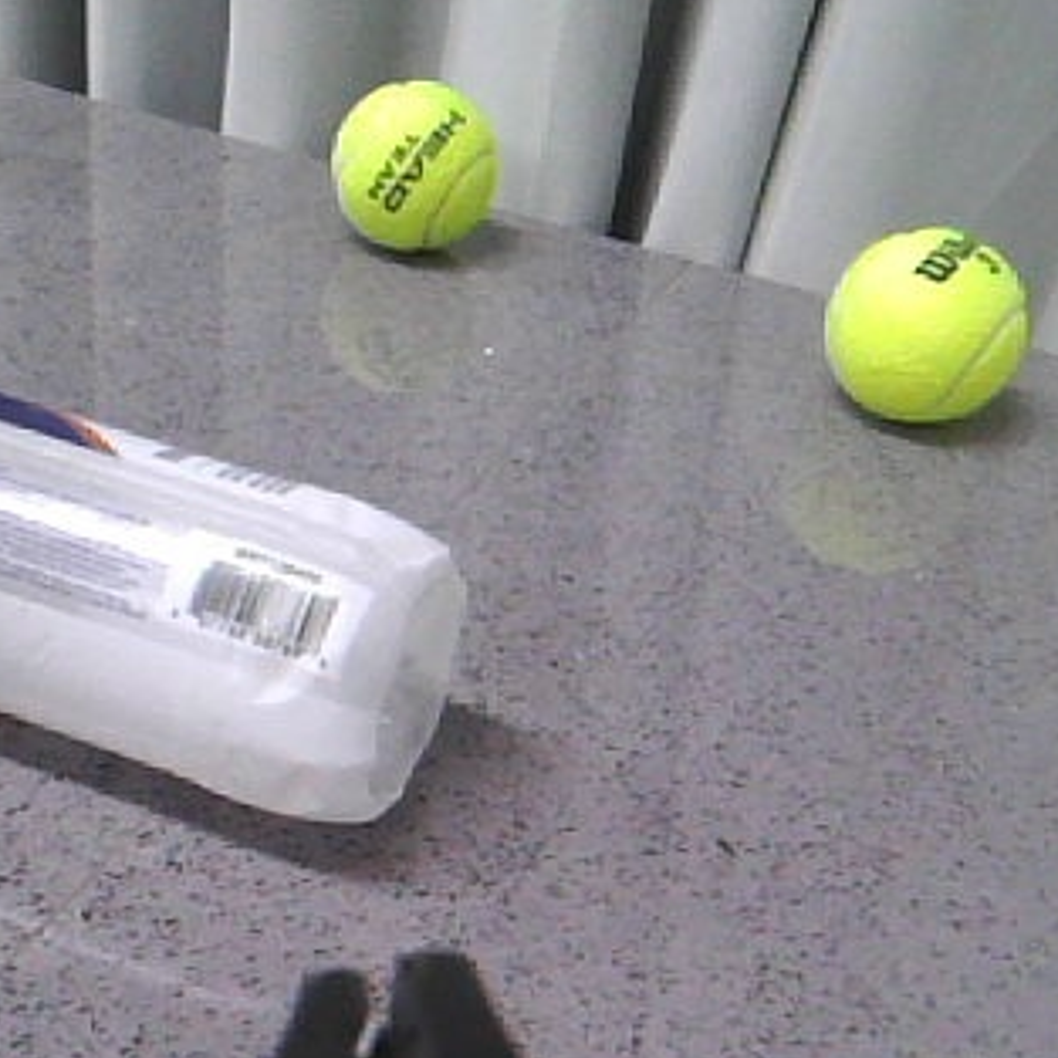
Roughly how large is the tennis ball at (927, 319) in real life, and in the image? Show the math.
Physical size ≈ 6.6 cm
Endpoints: (927, 228), (927, 420)
Apparent size = 420 - 228 = 192 px
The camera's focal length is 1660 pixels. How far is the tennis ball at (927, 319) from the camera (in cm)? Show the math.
Distance = focal length · physical size / apparent size = 1660 · 6.6 / 192 = 57.1 cm
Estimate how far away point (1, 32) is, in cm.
82.4
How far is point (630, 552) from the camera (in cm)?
51.1
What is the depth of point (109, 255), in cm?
64.8
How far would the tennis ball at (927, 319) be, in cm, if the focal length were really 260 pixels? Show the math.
Distance = focal length · physical size / apparent size = 260 · 6.6 / 192 = 8.9 cm
